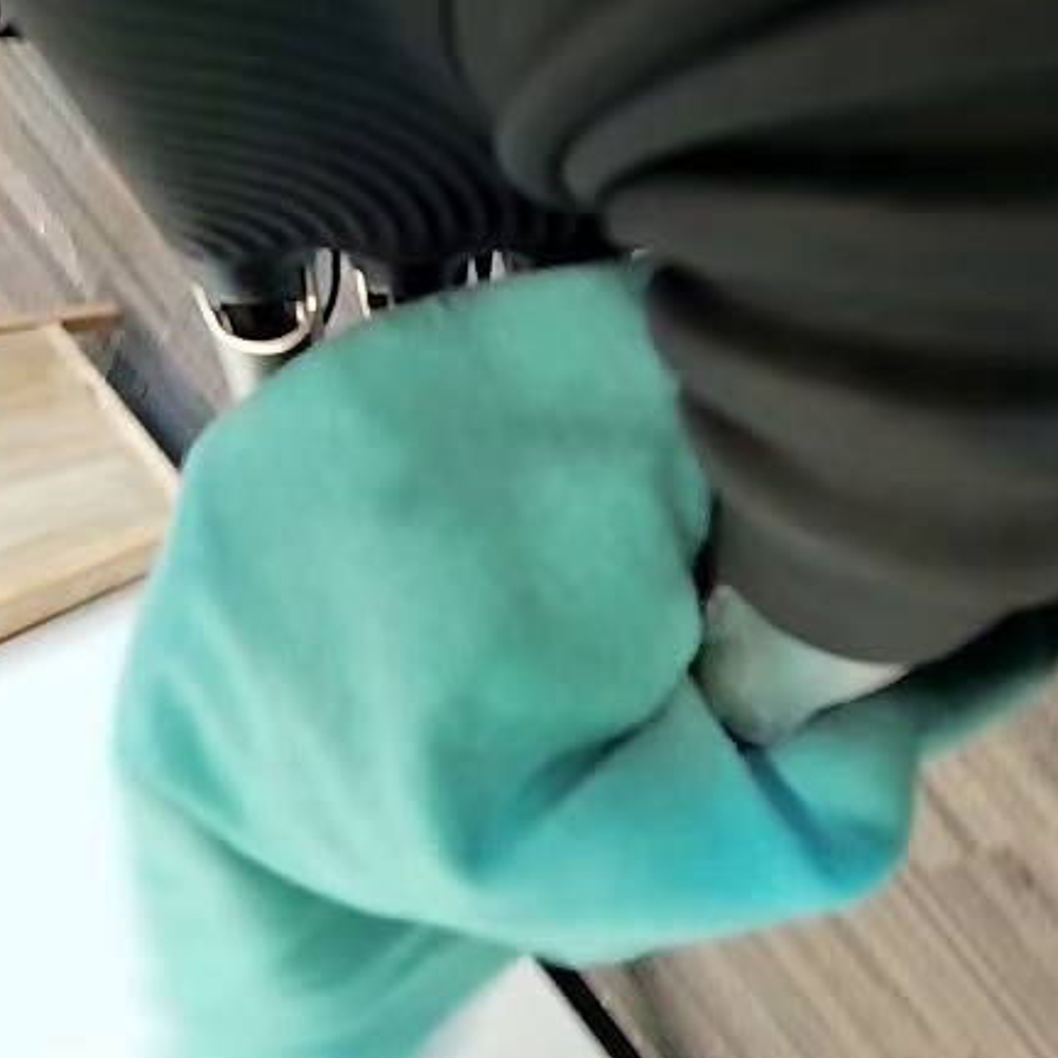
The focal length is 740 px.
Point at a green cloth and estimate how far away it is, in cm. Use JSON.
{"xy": [417, 637], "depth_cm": 8.4}
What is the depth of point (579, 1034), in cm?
87.2
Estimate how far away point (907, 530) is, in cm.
6.4
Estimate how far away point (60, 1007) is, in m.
0.68
